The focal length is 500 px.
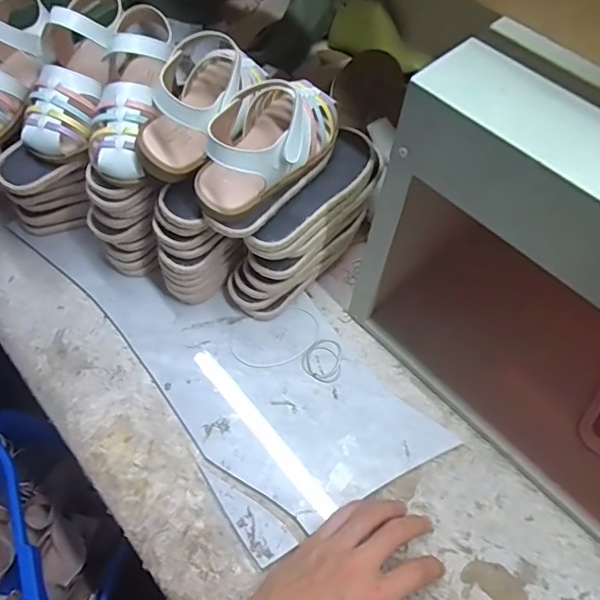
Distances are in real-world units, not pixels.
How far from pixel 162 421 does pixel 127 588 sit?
1.178 feet

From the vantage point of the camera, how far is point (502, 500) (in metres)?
0.435

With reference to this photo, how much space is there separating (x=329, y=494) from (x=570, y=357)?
0.255 meters

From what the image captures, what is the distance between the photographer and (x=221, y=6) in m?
0.734

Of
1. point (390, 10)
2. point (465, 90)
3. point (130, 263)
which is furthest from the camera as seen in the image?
point (390, 10)

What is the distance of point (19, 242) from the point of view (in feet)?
1.734

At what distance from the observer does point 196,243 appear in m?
0.434

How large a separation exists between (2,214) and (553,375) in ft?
1.966

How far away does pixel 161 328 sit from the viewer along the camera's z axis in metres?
0.485

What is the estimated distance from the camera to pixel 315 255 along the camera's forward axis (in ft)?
1.568

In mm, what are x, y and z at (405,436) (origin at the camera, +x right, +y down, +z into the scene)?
(94, 123, 451)

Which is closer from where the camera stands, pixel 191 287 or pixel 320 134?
pixel 320 134

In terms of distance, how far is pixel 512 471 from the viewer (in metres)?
0.448

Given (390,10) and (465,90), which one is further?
(390,10)

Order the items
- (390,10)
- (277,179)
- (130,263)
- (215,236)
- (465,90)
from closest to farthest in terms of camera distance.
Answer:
(465,90) < (277,179) < (215,236) < (130,263) < (390,10)

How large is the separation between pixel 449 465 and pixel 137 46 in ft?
1.474

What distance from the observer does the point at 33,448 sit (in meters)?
0.782

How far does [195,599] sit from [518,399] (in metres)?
0.340

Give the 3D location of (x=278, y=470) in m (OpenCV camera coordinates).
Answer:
(-0.020, 0.150, 0.427)

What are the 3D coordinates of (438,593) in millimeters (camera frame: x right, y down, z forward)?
(109, 233, 396)

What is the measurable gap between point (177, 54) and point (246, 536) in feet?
1.259

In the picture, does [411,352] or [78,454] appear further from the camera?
[411,352]

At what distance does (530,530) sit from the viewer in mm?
423
